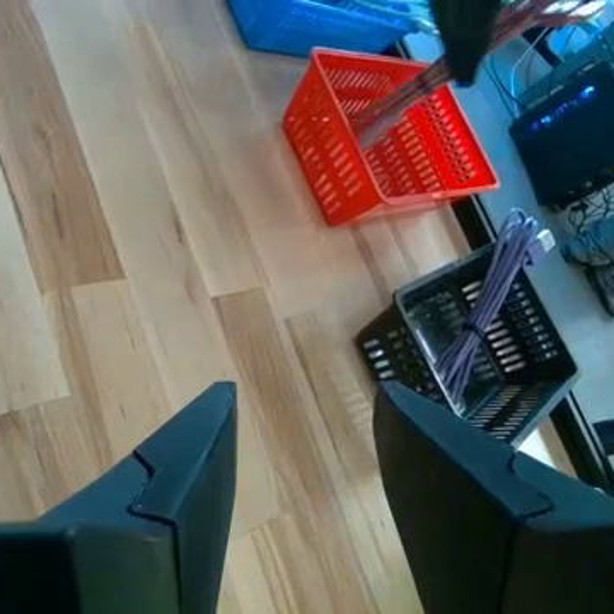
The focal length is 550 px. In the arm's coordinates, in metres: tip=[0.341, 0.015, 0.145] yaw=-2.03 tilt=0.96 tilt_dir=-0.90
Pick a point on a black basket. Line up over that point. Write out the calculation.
Black basket: pixel (526, 367)
Where the gripper would land: (90, 500)
Gap right in the image ≈ 0.309 m
Gap up in the image ≈ 0.117 m
Image right, in the arm's axes = (cos(yaw), sin(yaw)) = (cos(-2.03), sin(-2.03)) = (-0.443, -0.896)
Image up, in the arm's axes = (-sin(yaw), cos(yaw)) = (0.896, -0.443)
Move = gap right × image right + gap up × image up = 0.309 × (-0.443, -0.896) + 0.117 × (0.896, -0.443) = (-0.032, -0.329) m
Goal = tip + move = (0.341, 0.015) + (-0.032, -0.329) = (0.309, -0.314) m
Length of the move = √((-0.032)² + (-0.329)²) = 0.331 m
Lined up to begin with (within 0.02 m)? 0.331 ≥ 0.02, so no
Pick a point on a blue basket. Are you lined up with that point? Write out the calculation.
Blue basket: pixel (287, 26)
Where the gripper would land: (90, 500)
Gap right in the image ≈ 0.082 m
Gap up in the image ≈ 0.321 m
Image right, in the arm's axes = (cos(yaw), sin(yaw)) = (cos(-2.03), sin(-2.03)) = (-0.443, -0.896)
Image up, in the arm's axes = (-sin(yaw), cos(yaw)) = (0.896, -0.443)
Move = gap right × image right + gap up × image up = 0.082 × (-0.443, -0.896) + 0.321 × (0.896, -0.443) = (0.251, -0.216) m
Goal = tip + move = (0.341, 0.015) + (0.251, -0.216) = (0.592, -0.201) m
Length of the move = √(0.251² + (-0.216)²) = 0.331 m
Lined up (within 0.02 m)? 0.331 ≥ 0.02, so no
